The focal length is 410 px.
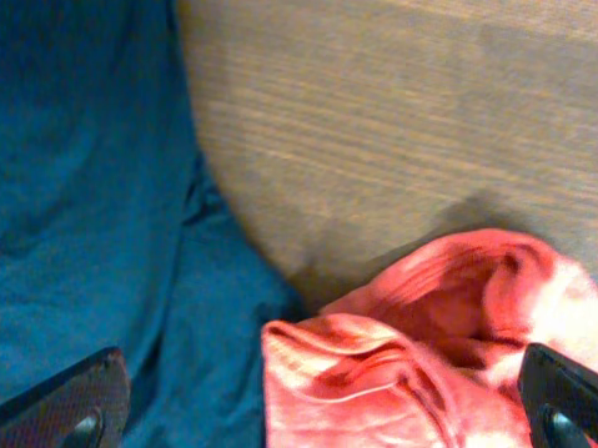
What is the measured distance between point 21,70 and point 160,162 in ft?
0.30

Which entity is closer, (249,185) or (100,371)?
(100,371)

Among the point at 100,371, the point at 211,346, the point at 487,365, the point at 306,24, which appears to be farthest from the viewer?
the point at 306,24

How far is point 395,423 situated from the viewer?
0.614 feet

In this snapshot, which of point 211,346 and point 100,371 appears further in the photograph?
point 211,346

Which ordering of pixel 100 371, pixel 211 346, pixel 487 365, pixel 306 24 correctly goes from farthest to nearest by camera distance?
pixel 306 24 → pixel 211 346 → pixel 487 365 → pixel 100 371

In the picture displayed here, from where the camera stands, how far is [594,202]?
0.22 meters

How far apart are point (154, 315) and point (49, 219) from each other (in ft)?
0.25

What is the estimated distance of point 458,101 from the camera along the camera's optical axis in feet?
0.75

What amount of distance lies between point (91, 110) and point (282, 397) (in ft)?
0.58

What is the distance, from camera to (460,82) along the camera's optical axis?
22.9 centimetres

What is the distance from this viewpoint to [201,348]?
0.708ft

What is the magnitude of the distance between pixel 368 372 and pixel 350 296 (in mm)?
44

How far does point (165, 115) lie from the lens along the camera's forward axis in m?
0.22

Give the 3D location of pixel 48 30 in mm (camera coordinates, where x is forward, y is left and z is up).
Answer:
(221, 132, 102)

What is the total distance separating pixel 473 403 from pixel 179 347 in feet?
0.48

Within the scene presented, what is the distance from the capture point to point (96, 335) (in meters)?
0.22

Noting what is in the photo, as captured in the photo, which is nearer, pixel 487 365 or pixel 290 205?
pixel 487 365

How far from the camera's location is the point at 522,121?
0.23 m

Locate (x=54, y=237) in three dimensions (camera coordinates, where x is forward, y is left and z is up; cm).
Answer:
(22.0, 12.8, -0.7)

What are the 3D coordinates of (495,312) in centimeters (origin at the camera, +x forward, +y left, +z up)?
(19.7, -9.9, -4.5)

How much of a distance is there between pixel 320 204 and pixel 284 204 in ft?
0.07

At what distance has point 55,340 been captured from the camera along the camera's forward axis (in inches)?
8.73
